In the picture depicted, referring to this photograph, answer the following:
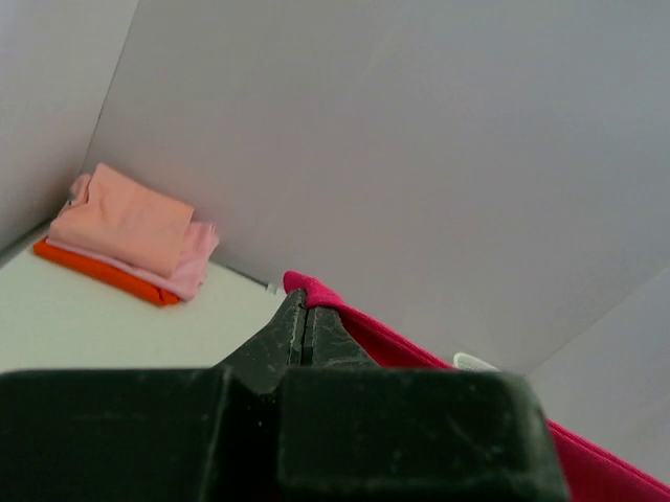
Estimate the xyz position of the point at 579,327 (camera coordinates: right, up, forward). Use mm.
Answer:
(645, -186, 1040)

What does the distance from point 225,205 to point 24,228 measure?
36.1 centimetres

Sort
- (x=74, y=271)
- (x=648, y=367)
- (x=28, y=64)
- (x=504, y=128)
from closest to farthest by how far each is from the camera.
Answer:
1. (x=28, y=64)
2. (x=74, y=271)
3. (x=504, y=128)
4. (x=648, y=367)

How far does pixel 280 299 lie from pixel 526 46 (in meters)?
0.69

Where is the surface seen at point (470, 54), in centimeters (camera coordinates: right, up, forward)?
(25.6, 35.8, 72.7)

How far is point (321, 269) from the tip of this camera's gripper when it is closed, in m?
0.82

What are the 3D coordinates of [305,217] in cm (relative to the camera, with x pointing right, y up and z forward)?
(-4.8, 8.3, 89.7)

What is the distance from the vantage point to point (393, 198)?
0.87 m

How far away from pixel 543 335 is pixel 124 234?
3.302 feet

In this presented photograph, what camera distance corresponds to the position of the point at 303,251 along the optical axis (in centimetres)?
94.2

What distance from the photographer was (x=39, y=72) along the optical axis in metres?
0.52

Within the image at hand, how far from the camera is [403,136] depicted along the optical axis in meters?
0.80

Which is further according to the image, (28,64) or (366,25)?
(366,25)

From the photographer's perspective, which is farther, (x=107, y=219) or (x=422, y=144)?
(x=422, y=144)

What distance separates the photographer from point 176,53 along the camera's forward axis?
0.72 metres

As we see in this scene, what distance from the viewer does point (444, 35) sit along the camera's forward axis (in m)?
0.71

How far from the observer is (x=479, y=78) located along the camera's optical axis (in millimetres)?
748

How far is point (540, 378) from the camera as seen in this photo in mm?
1085

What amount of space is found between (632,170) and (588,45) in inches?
11.10

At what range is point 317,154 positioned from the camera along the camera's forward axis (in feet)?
2.70

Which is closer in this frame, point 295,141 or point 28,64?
point 28,64

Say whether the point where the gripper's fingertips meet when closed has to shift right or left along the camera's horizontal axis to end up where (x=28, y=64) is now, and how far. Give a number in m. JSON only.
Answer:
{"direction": "left", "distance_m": 0.357}

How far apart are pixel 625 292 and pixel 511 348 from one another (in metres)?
0.30

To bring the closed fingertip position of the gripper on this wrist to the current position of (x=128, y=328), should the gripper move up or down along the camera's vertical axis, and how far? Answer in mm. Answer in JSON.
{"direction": "down", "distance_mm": 102}

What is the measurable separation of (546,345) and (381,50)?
33.24 inches

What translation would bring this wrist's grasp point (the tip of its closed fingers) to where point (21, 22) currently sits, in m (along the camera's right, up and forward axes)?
(-0.328, 0.270, 0.295)

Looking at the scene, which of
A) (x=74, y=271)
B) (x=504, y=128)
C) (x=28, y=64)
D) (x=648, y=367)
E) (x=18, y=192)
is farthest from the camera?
(x=648, y=367)
